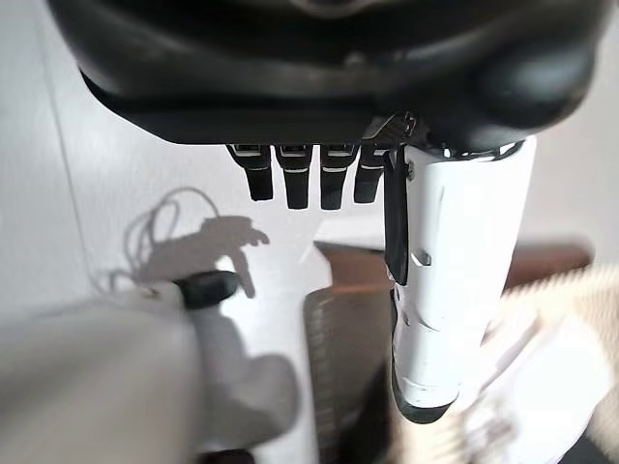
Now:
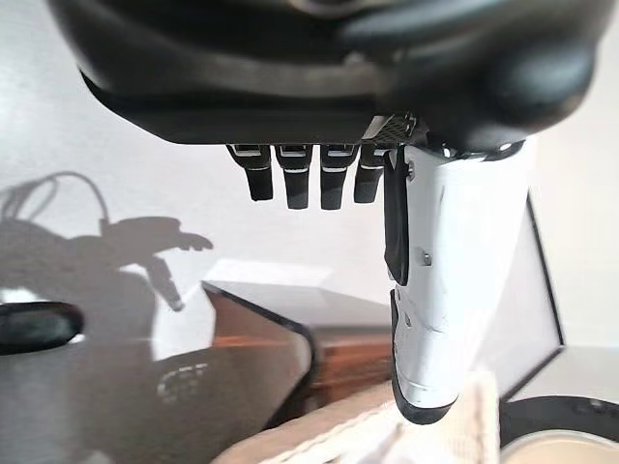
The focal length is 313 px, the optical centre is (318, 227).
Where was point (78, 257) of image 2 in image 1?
[225, 234]
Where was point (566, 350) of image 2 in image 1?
out of view
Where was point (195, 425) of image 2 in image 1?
[334, 353]
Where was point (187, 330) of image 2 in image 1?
[311, 280]
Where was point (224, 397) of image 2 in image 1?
[352, 331]
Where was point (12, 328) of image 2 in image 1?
[199, 289]
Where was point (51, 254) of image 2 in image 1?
[207, 235]
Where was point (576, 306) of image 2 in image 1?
out of view
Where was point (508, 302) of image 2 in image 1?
out of view
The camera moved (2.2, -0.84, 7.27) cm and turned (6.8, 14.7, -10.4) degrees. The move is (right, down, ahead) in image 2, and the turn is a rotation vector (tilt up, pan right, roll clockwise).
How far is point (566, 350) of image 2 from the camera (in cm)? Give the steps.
Match in image 1: out of view, so can't triangulate
Estimated depth ≈ 168.7 cm
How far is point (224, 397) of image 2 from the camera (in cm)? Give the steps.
Match in image 1: (352, 331)
Lens distortion: small
Without the rotation = (352, 331) rotated by (-6.8, -14.7, 10.4) degrees = (247, 373)
Disparity in y = 373 − 397 = -24 px
Pixels from centre = 373 − 227 = 146 px
Depth = (focal length × move down − pixels from centre × move ahead) ÷ disparity = (313 × (-0.84) − 146 × 7.27) ÷ (-24) = (-262.92 − 1061.42) ÷ (-24) = -1324.34 ÷ (-24) = 55.2 cm
